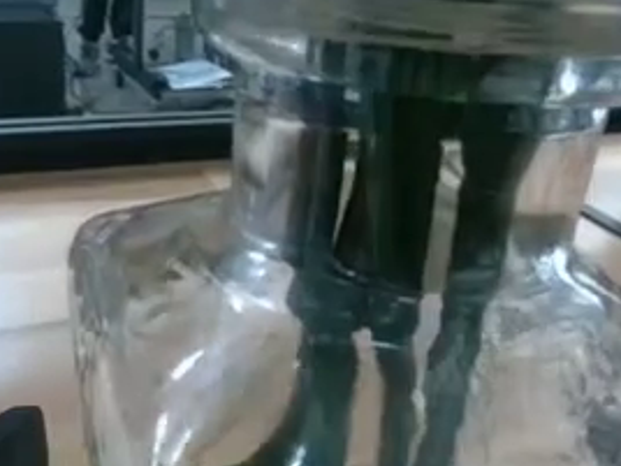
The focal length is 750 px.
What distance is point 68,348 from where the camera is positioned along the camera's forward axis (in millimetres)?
227

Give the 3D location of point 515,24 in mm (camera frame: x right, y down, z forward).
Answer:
(16, -17, 63)

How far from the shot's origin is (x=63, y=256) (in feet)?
0.93

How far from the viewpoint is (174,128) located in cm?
38.4

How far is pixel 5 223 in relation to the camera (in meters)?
0.30

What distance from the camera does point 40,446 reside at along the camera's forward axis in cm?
9.9

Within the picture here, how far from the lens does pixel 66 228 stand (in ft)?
1.00

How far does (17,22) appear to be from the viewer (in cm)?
239.5

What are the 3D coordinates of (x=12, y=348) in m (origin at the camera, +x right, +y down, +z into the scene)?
(-0.092, 0.036, 0.224)

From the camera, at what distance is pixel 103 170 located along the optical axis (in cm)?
36.4

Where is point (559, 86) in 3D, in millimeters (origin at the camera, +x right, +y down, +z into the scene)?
(21, -12, 67)

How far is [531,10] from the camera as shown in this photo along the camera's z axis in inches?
2.47
